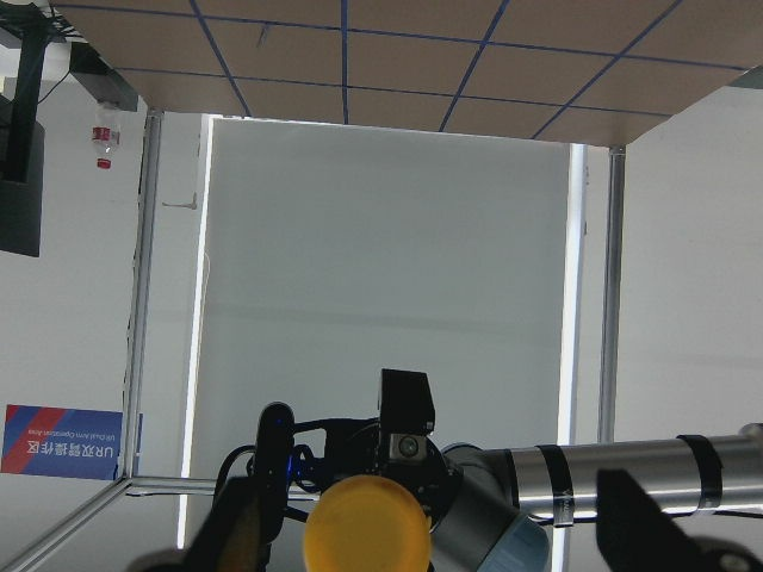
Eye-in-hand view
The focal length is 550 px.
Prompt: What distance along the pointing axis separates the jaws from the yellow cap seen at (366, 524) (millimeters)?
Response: About 22mm

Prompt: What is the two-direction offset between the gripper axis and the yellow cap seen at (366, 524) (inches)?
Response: Left 0.7in; down 1.0in

